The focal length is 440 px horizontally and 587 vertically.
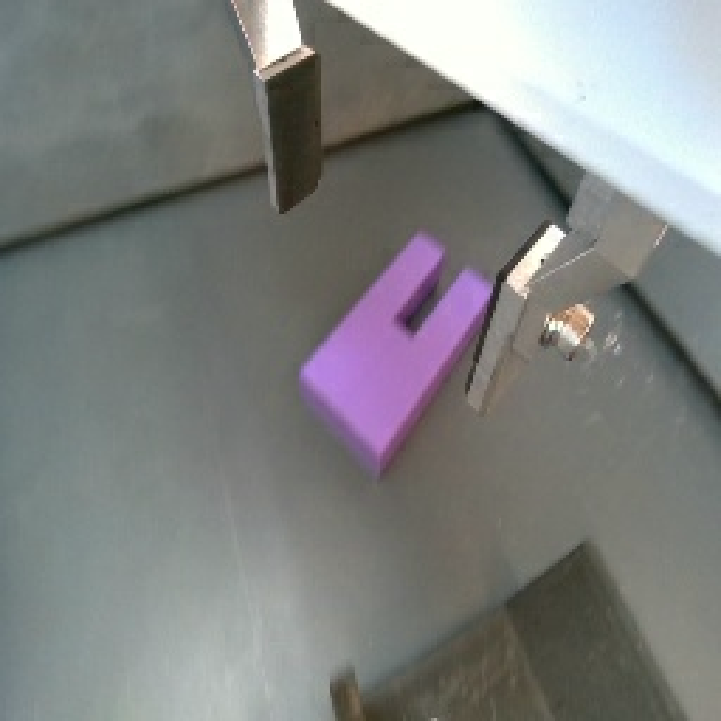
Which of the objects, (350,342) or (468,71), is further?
(350,342)

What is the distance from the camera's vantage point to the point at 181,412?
0.749 feet

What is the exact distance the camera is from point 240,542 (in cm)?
20.0

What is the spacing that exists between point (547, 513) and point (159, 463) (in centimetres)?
18.9

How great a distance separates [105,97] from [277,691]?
27.2cm

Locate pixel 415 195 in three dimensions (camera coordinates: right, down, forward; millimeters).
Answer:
(44, -87, 304)

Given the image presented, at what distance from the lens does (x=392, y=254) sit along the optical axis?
0.279 m

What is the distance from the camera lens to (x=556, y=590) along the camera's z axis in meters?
0.170

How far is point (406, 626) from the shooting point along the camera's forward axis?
186 millimetres

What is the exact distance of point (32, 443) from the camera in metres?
0.219

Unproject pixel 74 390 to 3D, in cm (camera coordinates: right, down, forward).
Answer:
(-14.8, 1.1, 23.3)

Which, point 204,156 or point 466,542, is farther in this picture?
point 204,156

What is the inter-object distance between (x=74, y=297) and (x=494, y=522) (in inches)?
9.97

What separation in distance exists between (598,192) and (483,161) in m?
0.251

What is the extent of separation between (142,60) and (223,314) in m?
0.134

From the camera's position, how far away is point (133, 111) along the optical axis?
27.7 centimetres

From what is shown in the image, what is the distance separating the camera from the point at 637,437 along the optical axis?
0.227 metres

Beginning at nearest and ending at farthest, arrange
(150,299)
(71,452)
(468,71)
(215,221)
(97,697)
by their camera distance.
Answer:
(468,71) → (97,697) → (71,452) → (150,299) → (215,221)

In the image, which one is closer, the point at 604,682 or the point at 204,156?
the point at 604,682

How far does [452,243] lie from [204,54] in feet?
0.604

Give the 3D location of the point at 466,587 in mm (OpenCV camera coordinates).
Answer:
(50, 74, 193)

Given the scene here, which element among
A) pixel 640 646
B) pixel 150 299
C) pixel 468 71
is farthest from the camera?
pixel 150 299

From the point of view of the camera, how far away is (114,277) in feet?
0.878
